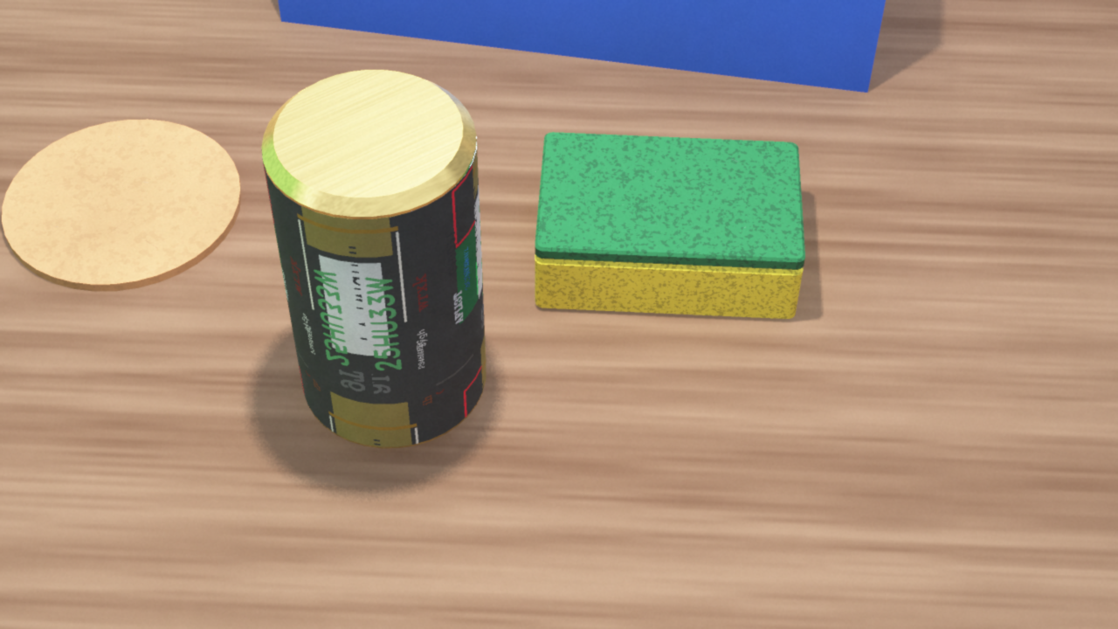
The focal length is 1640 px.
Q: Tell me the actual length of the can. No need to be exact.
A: 0.13 meters
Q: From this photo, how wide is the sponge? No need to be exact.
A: 0.10 meters
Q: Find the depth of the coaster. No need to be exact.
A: 0.65 meters
